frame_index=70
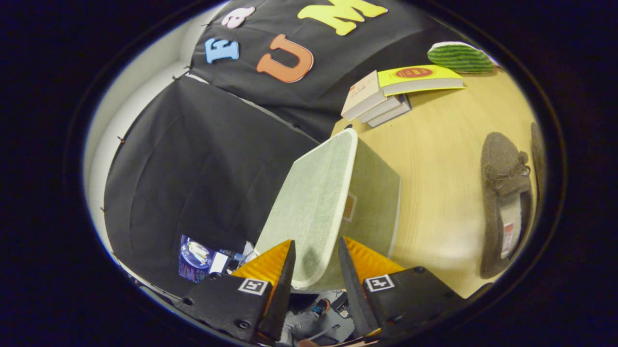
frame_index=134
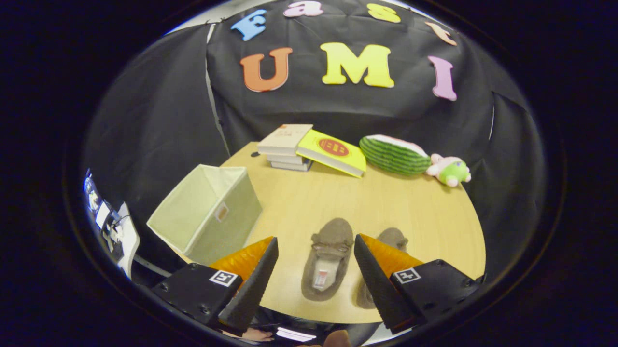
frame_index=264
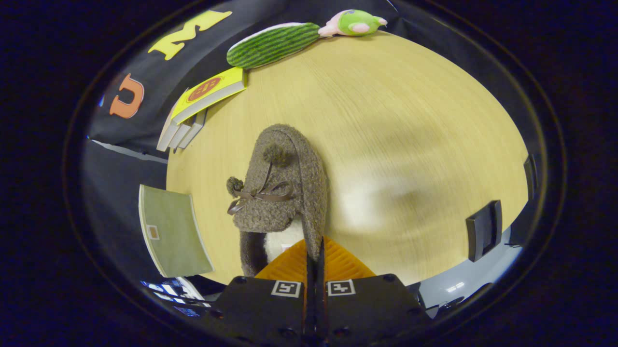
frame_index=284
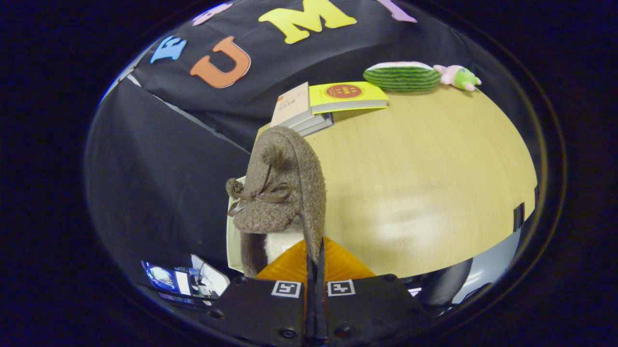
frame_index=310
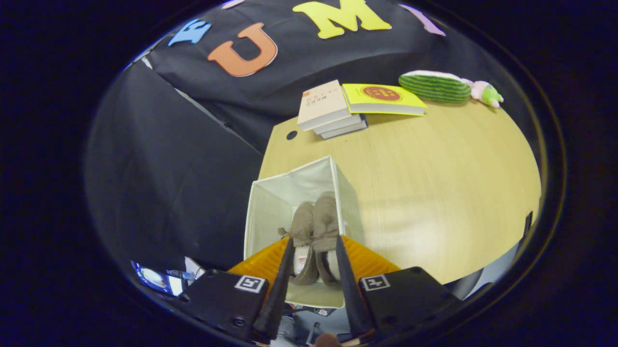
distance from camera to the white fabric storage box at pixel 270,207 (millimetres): 333
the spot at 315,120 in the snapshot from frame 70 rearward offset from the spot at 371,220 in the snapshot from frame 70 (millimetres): 720
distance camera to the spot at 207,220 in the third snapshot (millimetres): 292
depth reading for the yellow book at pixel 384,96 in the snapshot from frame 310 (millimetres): 397
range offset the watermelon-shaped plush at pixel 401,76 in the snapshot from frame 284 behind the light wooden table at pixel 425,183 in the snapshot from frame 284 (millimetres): 58
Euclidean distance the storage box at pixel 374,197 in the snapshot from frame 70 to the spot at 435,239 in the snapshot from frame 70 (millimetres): 142
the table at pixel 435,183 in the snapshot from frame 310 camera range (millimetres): 287
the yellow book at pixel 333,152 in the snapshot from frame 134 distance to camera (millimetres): 572
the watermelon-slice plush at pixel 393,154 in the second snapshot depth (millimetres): 520
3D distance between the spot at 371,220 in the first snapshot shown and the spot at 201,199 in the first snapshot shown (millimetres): 973
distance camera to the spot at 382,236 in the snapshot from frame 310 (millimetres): 294
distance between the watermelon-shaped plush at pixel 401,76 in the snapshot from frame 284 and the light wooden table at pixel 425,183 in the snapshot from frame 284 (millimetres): 413
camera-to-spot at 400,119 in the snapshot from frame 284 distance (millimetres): 413
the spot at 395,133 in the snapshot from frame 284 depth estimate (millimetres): 401
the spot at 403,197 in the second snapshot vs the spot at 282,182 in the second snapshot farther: spot at 282,182 in the second snapshot
